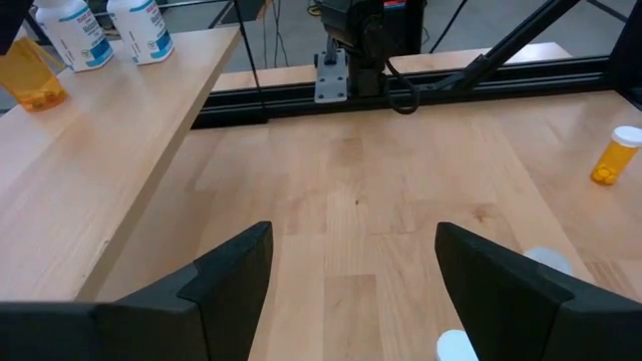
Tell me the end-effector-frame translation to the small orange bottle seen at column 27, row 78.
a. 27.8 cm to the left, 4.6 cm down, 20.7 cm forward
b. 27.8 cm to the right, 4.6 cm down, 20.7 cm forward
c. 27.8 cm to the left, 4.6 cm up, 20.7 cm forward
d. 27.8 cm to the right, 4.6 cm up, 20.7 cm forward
c. 27.8 cm to the left, 4.6 cm up, 20.7 cm forward
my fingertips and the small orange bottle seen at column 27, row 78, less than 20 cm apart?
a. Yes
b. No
b. No
